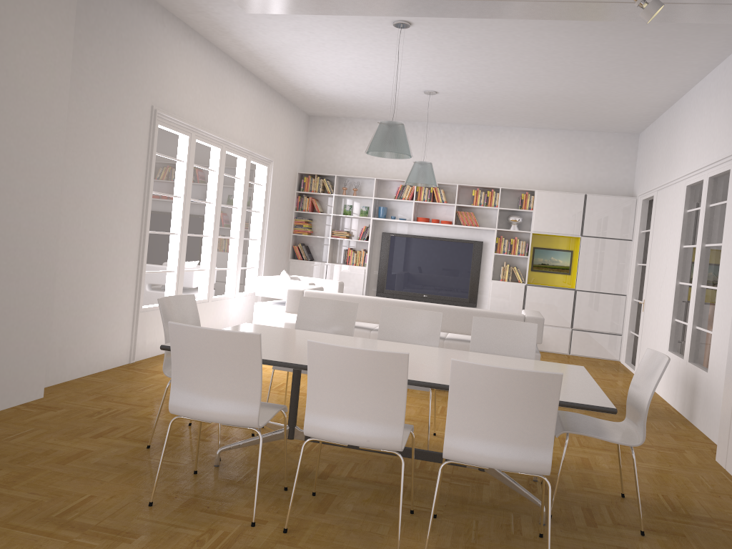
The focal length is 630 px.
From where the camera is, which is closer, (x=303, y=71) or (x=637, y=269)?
(x=303, y=71)

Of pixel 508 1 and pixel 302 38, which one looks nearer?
pixel 508 1

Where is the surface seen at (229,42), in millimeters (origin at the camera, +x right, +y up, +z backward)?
(-1542, 2463, -7138)

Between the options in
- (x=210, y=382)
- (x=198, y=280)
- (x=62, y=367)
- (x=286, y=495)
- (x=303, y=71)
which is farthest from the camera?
(x=303, y=71)

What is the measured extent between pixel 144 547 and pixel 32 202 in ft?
9.14

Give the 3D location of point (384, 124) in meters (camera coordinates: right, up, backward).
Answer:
(0.17, 1.28, -5.92)

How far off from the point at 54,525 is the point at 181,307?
167 cm

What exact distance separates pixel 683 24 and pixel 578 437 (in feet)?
11.7

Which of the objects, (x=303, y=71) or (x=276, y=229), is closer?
(x=303, y=71)

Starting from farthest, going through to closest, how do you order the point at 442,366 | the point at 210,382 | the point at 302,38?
the point at 302,38 > the point at 442,366 > the point at 210,382

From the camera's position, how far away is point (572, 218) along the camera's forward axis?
31.8ft

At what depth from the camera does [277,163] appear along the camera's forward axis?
9.63m

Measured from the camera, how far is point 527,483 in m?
3.96

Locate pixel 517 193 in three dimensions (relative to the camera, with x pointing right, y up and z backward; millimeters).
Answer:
(2420, 1086, -10143)

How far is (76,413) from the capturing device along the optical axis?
448 centimetres

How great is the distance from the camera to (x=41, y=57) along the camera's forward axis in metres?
4.42

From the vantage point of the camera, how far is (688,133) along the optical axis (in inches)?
281

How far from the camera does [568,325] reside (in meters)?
9.71

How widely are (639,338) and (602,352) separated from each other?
48.4 inches

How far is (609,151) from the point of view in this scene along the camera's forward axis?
994 cm

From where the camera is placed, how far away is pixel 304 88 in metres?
9.01

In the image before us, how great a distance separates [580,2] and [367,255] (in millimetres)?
6192

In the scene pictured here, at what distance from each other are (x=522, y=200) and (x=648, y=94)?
2.70 meters
